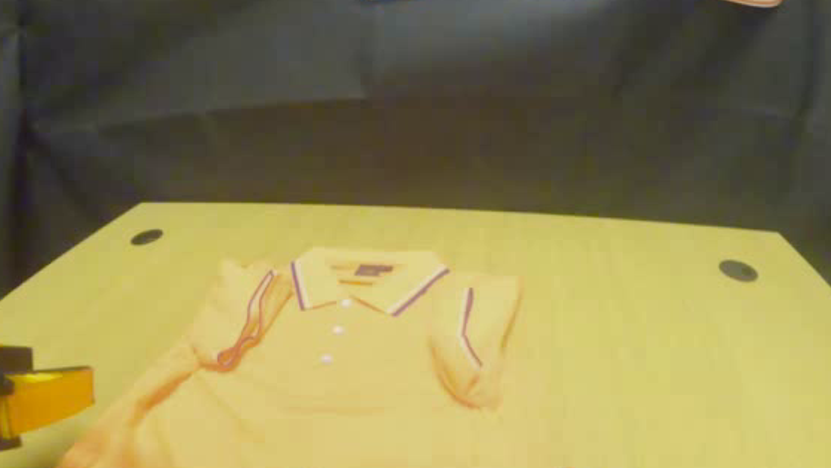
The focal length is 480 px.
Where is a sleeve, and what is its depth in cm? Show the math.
Location: (481, 303)
Opposite edges: (432, 328), (505, 344)
Span in pixels = √((505 − 432)² + (344 − 328)²) = 75 px
Physical span ≈ 6.3 cm
Distance = focal length × physical span / span in pixels = 480 × 6.3 / 75 = 40.3 cm
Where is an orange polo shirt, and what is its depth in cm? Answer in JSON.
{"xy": [329, 377], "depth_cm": 38.4}
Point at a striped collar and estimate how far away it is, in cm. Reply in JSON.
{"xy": [389, 276], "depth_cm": 52.4}
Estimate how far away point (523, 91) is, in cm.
62.4
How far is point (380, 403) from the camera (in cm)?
35.9
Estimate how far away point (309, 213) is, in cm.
72.0
